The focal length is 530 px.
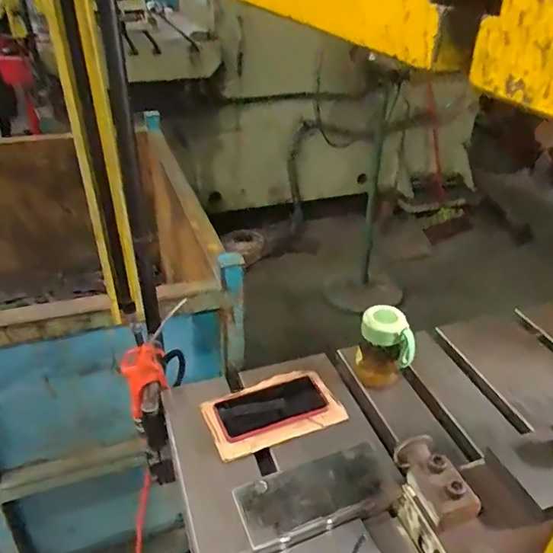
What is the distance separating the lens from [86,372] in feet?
3.969

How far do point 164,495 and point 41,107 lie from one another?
1.890 m

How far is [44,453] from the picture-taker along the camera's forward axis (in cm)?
122.7

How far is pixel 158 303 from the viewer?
1070mm

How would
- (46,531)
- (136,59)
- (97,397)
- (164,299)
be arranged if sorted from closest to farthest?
(164,299)
(97,397)
(46,531)
(136,59)

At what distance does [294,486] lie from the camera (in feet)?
1.844

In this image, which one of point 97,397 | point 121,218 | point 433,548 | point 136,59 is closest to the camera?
point 433,548

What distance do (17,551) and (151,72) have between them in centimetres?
209.1

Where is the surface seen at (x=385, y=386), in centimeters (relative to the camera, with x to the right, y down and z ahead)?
(18.0, 18.3, 88.1)

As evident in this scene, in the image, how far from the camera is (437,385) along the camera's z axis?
3.121 ft

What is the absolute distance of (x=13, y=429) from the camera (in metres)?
1.176

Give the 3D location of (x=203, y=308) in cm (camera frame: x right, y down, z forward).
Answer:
(-15.4, 6.7, 112.4)

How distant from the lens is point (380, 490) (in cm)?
56.2

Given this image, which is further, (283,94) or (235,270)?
(283,94)

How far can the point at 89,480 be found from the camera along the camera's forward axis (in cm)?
133.2

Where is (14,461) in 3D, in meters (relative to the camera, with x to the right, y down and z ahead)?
(-0.590, 0.416, 1.195)

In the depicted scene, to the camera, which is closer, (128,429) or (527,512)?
(527,512)

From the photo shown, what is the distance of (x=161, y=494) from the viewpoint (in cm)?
148.2

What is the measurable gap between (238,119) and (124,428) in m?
1.932

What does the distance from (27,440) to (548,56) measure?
1309 millimetres

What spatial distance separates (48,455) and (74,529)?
31.2 centimetres

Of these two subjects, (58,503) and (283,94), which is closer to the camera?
(58,503)

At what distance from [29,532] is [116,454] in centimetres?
32.5
